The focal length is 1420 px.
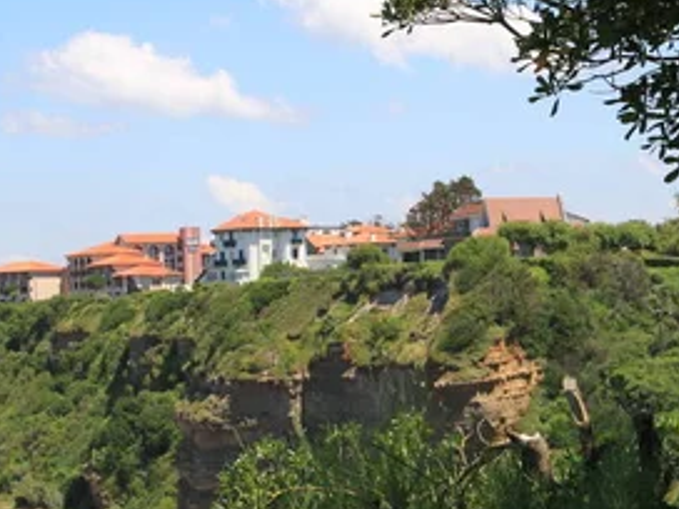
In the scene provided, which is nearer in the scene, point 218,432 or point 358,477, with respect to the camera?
point 358,477

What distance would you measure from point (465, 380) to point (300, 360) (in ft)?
26.2

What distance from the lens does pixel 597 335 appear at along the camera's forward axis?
39.6 m

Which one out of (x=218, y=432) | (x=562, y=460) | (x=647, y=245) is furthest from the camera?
(x=647, y=245)

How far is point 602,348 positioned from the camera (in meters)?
39.0

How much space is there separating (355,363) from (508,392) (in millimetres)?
6170

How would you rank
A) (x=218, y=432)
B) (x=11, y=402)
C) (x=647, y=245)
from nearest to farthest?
(x=218, y=432)
(x=647, y=245)
(x=11, y=402)

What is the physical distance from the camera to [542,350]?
125 feet

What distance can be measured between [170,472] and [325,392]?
50.8ft

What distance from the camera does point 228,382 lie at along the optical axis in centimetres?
4200

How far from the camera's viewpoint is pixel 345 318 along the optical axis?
4488cm

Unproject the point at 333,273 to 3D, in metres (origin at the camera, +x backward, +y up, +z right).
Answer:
(-52.24, -0.69, -0.22)

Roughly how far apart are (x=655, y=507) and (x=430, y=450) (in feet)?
3.62

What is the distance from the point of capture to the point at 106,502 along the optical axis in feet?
190

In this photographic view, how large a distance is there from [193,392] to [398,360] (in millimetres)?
14878

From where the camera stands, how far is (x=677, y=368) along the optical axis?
3821 cm

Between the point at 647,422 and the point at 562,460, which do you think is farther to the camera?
the point at 562,460

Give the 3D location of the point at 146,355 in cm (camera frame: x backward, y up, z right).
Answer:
(-6469, -458, -875)

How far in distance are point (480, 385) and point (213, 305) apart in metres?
25.2

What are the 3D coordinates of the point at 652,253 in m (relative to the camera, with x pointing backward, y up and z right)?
(-48.96, 0.04, 10.84)

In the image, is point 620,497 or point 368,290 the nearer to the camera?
point 620,497

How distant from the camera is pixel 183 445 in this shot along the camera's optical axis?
40.5m

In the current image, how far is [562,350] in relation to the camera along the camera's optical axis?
3864 centimetres
